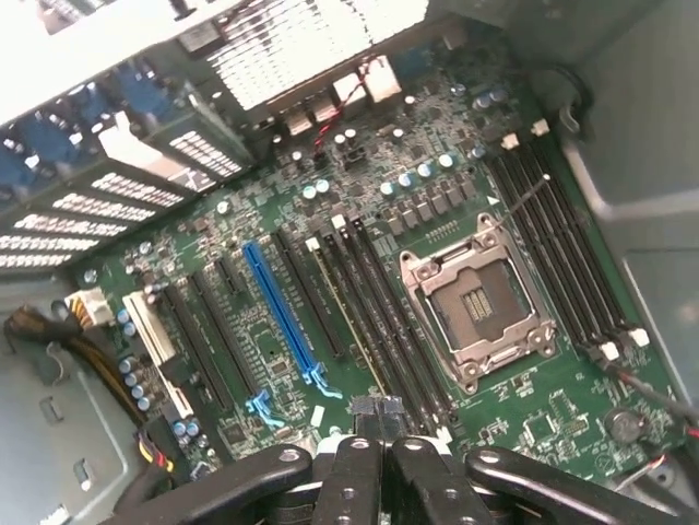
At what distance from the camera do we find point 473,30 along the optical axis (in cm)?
26.2

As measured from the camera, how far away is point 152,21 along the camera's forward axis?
0.130 meters

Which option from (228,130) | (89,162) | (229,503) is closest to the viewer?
(229,503)

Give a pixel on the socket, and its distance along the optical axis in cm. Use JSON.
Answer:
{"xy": [481, 306], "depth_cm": 27.9}

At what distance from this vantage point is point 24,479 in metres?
0.198

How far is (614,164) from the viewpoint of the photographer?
0.244 meters

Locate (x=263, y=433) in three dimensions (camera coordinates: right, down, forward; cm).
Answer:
(-5.6, 11.1, 28.6)

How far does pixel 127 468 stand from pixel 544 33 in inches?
13.95

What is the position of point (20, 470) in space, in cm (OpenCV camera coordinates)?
(-15.2, 9.4, 19.7)

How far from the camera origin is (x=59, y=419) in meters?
0.231

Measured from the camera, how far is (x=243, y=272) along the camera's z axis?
0.284 metres

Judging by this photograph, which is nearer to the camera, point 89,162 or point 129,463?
point 89,162

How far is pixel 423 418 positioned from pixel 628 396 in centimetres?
13.7

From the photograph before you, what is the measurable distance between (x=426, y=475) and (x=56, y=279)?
28.1cm

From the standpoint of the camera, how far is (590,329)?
273mm

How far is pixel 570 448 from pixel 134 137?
0.311m

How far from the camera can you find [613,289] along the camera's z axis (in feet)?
0.913

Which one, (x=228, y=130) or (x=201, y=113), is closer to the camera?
(x=201, y=113)
